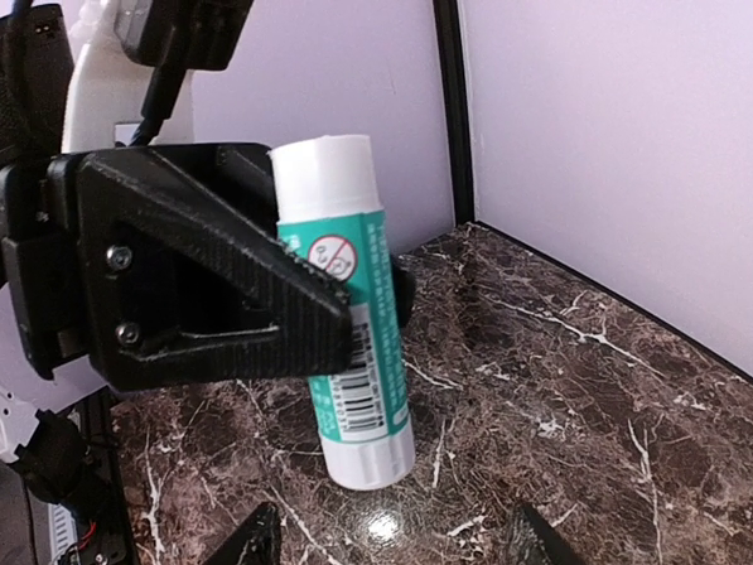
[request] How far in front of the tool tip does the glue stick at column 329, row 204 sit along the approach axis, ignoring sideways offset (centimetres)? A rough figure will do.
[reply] 2 centimetres
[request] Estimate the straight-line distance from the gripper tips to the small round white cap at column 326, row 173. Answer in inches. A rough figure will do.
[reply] 3 inches
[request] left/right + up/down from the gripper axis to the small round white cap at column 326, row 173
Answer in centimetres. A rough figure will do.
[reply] 1 centimetre to the left; 7 centimetres up
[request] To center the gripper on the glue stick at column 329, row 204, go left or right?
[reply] left
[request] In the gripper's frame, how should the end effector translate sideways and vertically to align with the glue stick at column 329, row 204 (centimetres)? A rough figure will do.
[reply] 1 centimetre left and 7 centimetres up
